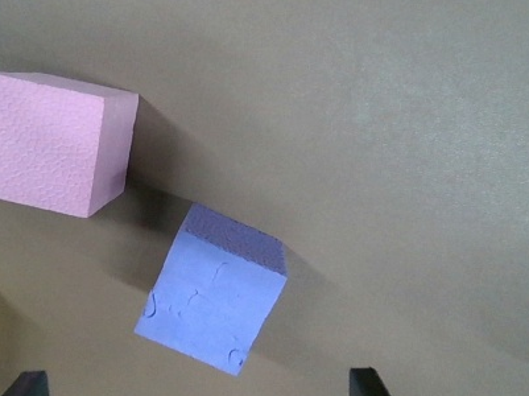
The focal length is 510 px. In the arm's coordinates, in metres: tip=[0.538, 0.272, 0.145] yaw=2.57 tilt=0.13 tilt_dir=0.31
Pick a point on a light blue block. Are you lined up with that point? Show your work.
Light blue block: at (218, 288)
Spot straight below the gripper: (224, 272)
Gap right in the picture ~ -0.004 m
Gap up in the picture ~ -0.009 m
Picture right, in the arm's axes = (cos(yaw), sin(yaw)) = (cos(2.57), sin(2.57)) = (-0.841, 0.541)
Picture up, in the arm's axes = (-sin(yaw), cos(yaw)) = (-0.541, -0.841)
Move = gap right * picture right + gap up * picture up = -0.004 * (-0.841, 0.541) + (-0.009) * (-0.541, -0.841) = (0.008, 0.005) m
Target = tip + move = (0.538, 0.272) + (0.008, 0.005) = (0.546, 0.277) m
Length of the move = sqrt(0.008**2 + 0.005**2) = 0.009 m
Lined up (within 0.02 m)? 0.009 < 0.02, so yes
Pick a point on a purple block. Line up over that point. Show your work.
Purple block: at (53, 141)
Spot straight below the gripper: (224, 272)
Gap right in the picture ~ -0.080 m
Gap up in the picture ~ 0.066 m
Picture right, in the arm's axes = (cos(yaw), sin(yaw)) = (cos(2.57), sin(2.57)) = (-0.841, 0.541)
Picture up, in the arm's axes = (-sin(yaw), cos(yaw)) = (-0.541, -0.841)
Move = gap right * picture right + gap up * picture up = -0.080 * (-0.841, 0.541) + 0.066 * (-0.541, -0.841) = (0.032, -0.099) m
Target = tip + move = (0.538, 0.272) + (0.032, -0.099) = (0.570, 0.173) m
Length of the move = sqrt(0.032**2 + (-0.099)**2) = 0.104 m
Lined up to begin with (within 0.02 m)? 0.104 >= 0.02, so no
